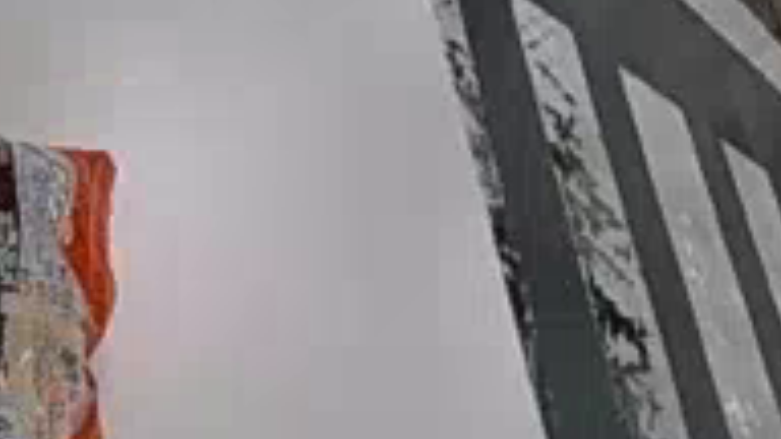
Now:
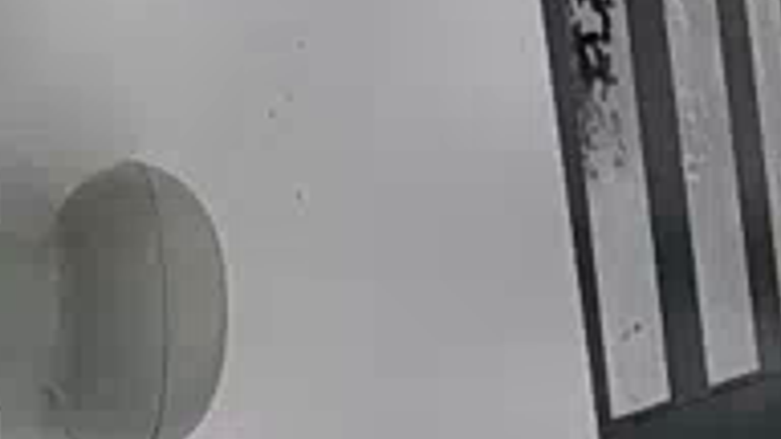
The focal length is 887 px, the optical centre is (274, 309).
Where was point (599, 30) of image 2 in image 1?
[638, 361]
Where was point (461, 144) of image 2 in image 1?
out of view
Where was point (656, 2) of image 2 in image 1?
[691, 329]
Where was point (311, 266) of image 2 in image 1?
out of view
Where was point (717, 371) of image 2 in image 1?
out of view
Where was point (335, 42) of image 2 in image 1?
out of view
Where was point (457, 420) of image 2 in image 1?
out of view
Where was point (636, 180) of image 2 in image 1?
out of view
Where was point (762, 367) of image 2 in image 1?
out of view
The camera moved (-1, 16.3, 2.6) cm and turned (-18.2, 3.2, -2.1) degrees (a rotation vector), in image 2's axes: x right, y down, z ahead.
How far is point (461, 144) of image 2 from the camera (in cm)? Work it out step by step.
In image 1: out of view, so can't triangulate
Depth ≈ 40.1 cm
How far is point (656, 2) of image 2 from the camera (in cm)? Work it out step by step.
In image 1: (691, 329)
Lens distortion: small
Without the rotation = (691, 329) rotated by (18.2, -3.2, 2.1) degrees = (652, 58)
Disparity in y = 58 - 2 = 56 px
Pixels from centre = 58 - 309 = -251 px
Depth = (focal length · move down - pixels from centre · move ahead) / disparity = (887 · 16.3 - (-251) · 2.6) / 56 = (14458.1 - (-652.6)) / 56 = 15110.7 / 56 = 269.8 cm
